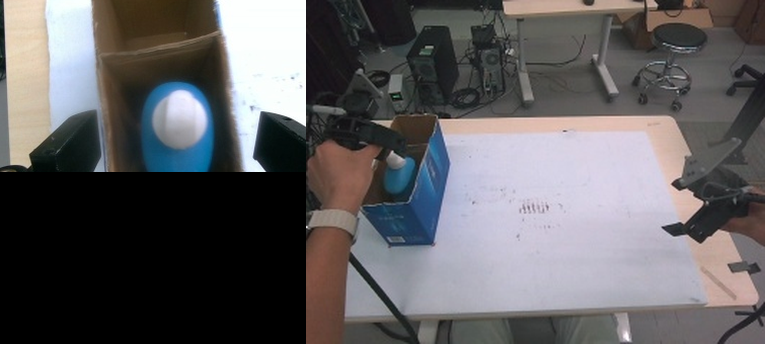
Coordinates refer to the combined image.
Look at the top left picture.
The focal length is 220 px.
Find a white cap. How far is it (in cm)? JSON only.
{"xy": [179, 118], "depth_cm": 12.3}
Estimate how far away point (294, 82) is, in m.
0.32
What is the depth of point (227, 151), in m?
0.17
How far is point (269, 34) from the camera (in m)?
0.33
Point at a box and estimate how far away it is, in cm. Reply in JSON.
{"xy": [115, 147], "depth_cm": 16.1}
